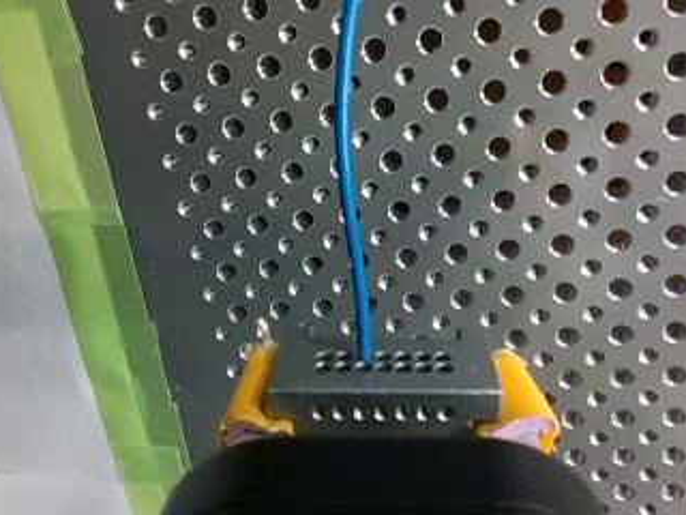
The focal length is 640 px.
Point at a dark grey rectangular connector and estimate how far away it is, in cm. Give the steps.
Pixel: (425, 391)
Opposite edges: (268, 386), (498, 383)
Span in the image = √((498 − 268)² + (386 − 383)²) = 230 px
Physical span ≈ 3.9 cm
Distance from the camera = focal length × physical span ÷ span in the image = 640 × 3.9 ÷ 230 = 10.9 cm
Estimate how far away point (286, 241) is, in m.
0.271
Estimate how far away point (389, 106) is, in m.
0.238
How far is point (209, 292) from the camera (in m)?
0.287
